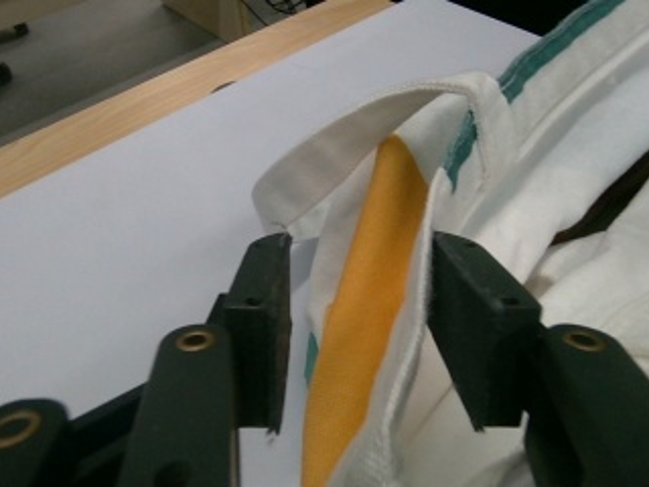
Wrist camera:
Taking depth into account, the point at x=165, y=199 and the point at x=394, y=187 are twenty centimetres apart.
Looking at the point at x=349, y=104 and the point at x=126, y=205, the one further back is the point at x=349, y=104.
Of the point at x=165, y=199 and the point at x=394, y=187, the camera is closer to the point at x=394, y=187.
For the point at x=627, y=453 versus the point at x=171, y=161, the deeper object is the point at x=171, y=161.
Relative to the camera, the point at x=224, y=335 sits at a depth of seven centimetres.
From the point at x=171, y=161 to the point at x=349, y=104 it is fifteen centimetres.
